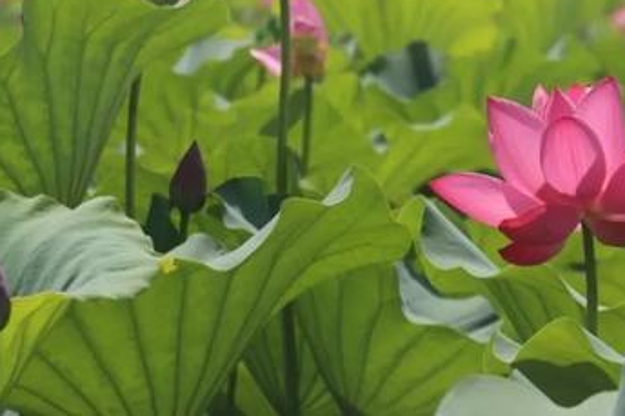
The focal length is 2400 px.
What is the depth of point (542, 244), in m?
1.813
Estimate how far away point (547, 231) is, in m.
1.810
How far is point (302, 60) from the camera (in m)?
2.514
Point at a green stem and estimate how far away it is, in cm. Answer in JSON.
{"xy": [284, 77], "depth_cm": 198.6}
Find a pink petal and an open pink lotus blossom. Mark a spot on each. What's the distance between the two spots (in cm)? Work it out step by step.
Pink petal: pixel (482, 197), depth ≈ 183.4 cm
Open pink lotus blossom: pixel (575, 173), depth ≈ 181.2 cm
Gap in the image plane ≈ 7.2 cm
Depth gap = 183.4 - 181.2 = 2.2 cm
Straight-line distance = √(gap in the image plane² + depth gap²) = √(7.2² + 2.2²) = 7.5 cm
